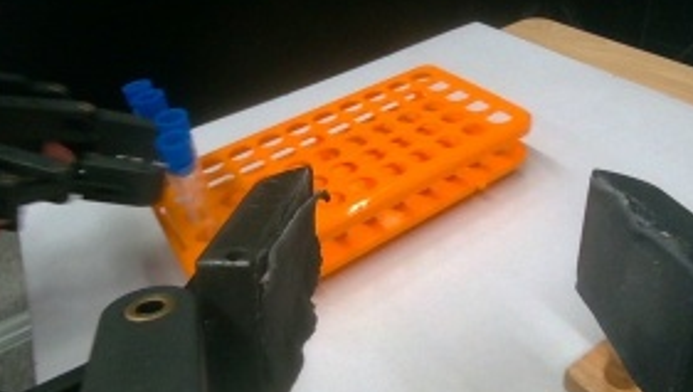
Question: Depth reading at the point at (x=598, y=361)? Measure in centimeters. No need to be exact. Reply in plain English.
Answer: 24 cm or so.

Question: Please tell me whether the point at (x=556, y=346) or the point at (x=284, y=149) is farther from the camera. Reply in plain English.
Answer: I think the point at (x=284, y=149).

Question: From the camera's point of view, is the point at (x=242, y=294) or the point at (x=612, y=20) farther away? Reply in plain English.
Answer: The point at (x=612, y=20), I'd say.

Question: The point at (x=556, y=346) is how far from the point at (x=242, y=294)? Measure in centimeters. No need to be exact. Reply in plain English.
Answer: Looks like 24 cm.

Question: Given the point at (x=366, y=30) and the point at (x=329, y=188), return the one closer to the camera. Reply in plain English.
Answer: The point at (x=329, y=188) is closest.

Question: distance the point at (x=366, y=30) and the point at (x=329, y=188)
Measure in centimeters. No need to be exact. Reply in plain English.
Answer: Around 103 cm.

